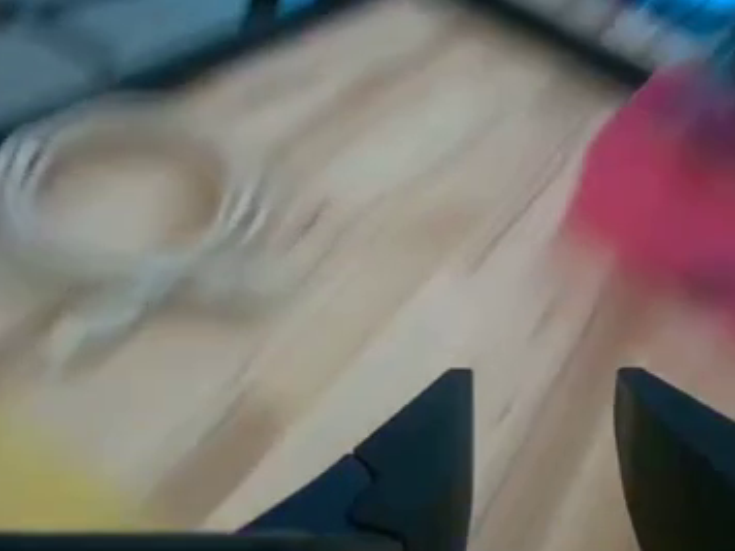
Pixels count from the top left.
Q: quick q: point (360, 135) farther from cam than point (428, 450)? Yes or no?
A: Yes.
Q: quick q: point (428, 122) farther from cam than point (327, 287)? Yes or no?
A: Yes.
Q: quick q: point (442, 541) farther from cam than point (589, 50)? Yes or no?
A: No.
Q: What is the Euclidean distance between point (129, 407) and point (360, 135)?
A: 26.0 cm.
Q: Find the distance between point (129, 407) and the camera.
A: 32.6 cm.
